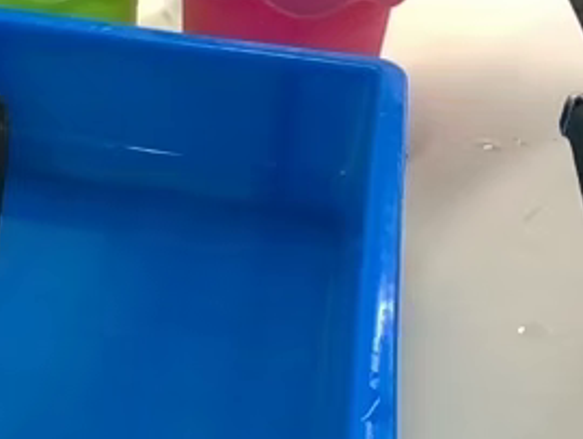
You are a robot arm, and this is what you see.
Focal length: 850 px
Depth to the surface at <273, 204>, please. About 33.0 centimeters
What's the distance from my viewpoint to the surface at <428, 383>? About 28.6 centimeters
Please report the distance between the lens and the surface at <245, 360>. About 27.2 centimeters
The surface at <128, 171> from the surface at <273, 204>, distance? About 5.9 centimeters
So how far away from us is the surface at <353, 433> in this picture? About 17.9 centimeters
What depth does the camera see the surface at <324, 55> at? About 30.1 centimeters
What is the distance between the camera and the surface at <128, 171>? About 33.3 centimeters
